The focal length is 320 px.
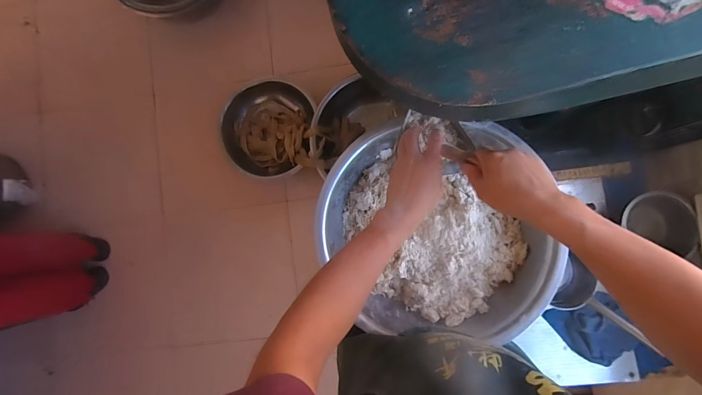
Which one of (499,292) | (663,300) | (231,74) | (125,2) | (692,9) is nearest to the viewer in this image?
(692,9)

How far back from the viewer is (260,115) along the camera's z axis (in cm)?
144.0

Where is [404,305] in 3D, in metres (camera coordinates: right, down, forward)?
(0.116, 0.232, 0.689)

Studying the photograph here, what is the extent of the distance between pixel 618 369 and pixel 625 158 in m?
0.542

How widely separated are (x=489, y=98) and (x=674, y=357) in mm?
320

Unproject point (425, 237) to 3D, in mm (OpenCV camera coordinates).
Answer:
(147, 79, 639)

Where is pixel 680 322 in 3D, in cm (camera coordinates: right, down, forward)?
(31.4, 11.9, 30.6)

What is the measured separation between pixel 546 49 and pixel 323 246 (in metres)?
0.466

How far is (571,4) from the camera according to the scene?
0.281 metres

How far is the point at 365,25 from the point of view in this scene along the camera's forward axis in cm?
29.2

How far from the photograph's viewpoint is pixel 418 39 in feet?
0.958

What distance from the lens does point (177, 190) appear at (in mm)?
1585

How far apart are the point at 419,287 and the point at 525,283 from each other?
199mm

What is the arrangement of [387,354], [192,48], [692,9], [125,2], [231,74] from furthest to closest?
[231,74] > [192,48] > [125,2] > [387,354] > [692,9]

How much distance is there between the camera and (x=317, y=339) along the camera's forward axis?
1.198 feet

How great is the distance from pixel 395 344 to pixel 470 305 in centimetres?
22.5

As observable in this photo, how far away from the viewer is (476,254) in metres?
0.635

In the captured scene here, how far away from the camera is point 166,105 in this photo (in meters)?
1.553

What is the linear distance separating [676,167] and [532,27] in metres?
0.848

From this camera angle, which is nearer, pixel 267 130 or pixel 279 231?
pixel 267 130

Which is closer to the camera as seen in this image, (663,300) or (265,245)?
(663,300)

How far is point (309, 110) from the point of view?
1.431 metres

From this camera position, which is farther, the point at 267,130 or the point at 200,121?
the point at 200,121
